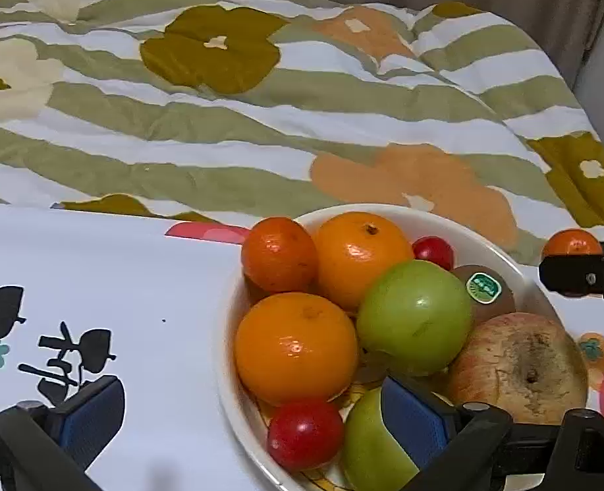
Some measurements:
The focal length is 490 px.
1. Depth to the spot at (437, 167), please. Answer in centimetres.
Maybe 67.6 centimetres.
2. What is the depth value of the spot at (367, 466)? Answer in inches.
Roughly 7.2 inches.
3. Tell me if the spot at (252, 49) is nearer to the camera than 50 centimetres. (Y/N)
N.
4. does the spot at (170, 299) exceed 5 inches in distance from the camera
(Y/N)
Y.
